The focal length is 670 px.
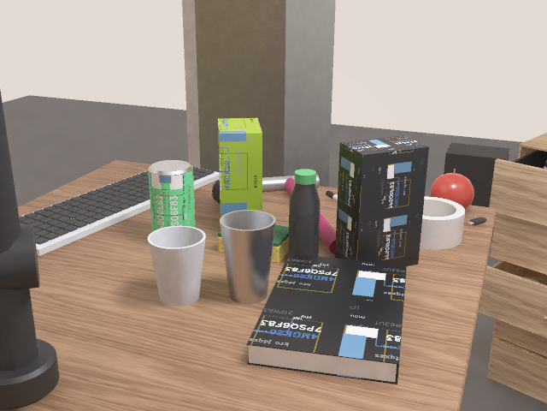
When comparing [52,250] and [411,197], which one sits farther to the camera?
[52,250]

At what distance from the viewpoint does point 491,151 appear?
342.4cm

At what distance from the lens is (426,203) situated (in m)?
1.077

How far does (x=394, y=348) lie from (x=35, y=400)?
0.370m

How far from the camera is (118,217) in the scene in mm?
1094

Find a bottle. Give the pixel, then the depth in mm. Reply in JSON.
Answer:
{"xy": [304, 215], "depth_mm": 916}

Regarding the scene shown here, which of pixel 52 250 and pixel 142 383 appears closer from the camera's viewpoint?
pixel 142 383

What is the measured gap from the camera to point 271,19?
2.122 meters

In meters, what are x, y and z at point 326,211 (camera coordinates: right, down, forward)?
(0.091, 0.010, 1.156)

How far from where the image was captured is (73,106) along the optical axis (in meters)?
6.265

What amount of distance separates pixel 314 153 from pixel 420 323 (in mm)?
1824

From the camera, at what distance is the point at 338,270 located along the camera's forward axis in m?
0.884

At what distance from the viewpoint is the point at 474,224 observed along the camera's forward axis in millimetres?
1097

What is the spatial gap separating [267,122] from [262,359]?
158.9 centimetres

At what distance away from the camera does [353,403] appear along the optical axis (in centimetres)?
66.3

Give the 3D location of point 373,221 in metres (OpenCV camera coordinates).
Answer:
(0.135, 0.021, 0.902)

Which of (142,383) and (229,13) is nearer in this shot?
(142,383)

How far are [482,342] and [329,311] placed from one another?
191.5 cm
